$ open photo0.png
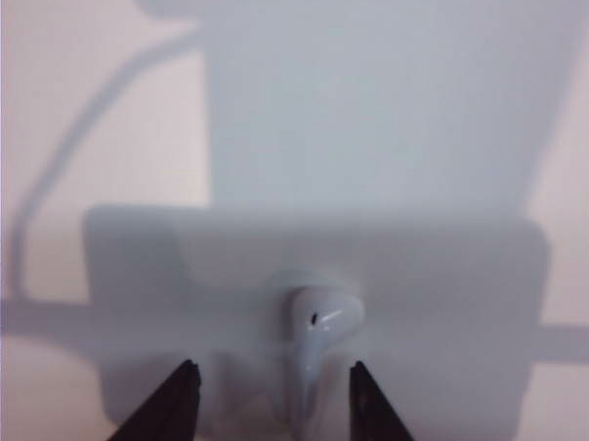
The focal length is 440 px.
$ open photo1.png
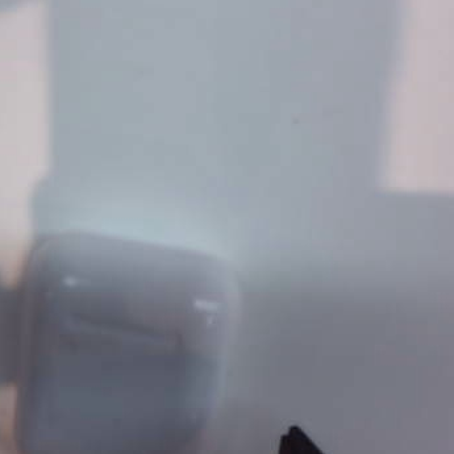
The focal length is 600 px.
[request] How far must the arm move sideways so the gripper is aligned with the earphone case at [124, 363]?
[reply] 0.3 centimetres right
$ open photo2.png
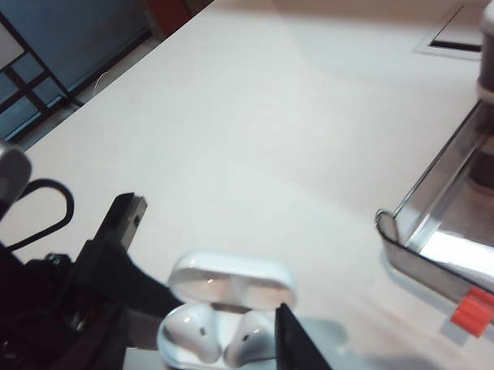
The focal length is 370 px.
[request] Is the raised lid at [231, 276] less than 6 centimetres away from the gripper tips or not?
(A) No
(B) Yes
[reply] (B)
